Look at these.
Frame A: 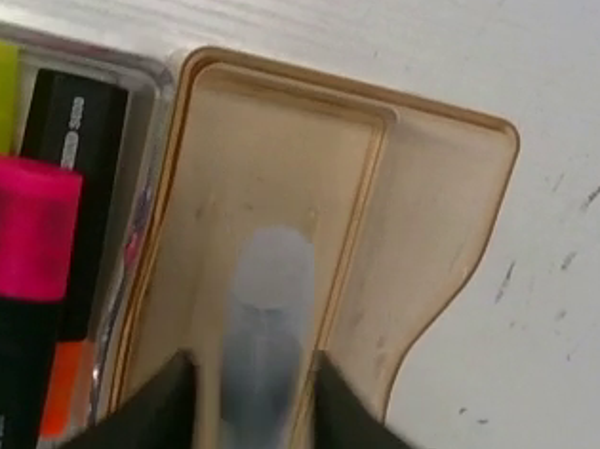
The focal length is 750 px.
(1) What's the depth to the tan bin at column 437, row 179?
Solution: 244 millimetres
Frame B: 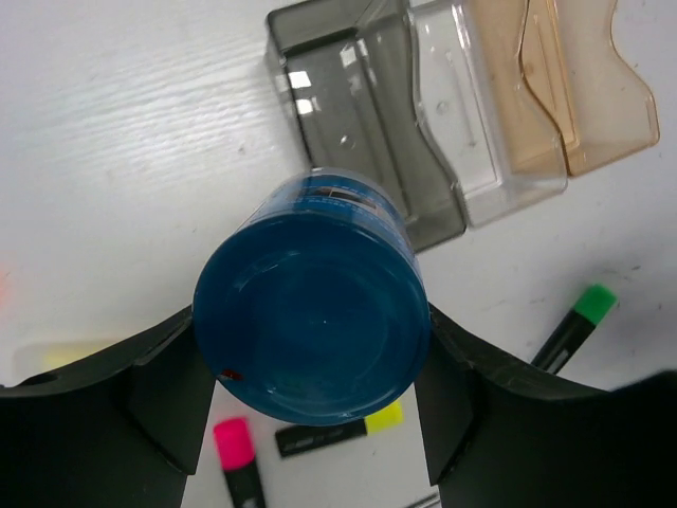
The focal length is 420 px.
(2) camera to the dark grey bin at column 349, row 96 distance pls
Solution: 304 millimetres
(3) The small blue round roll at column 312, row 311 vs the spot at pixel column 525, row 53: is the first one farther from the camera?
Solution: no
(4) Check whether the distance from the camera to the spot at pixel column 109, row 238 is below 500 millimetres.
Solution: yes
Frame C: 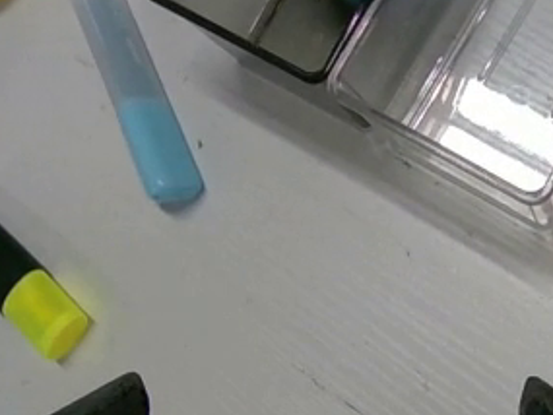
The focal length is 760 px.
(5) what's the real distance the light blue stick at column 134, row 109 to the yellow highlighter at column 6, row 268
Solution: 91 millimetres
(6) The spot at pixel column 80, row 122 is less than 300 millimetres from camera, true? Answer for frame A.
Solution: yes
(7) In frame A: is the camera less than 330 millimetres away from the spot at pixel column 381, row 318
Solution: yes
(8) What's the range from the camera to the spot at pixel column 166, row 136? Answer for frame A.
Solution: 156 millimetres
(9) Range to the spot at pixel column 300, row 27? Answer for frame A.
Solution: 220 millimetres
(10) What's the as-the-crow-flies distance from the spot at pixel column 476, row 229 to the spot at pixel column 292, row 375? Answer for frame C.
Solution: 93 millimetres
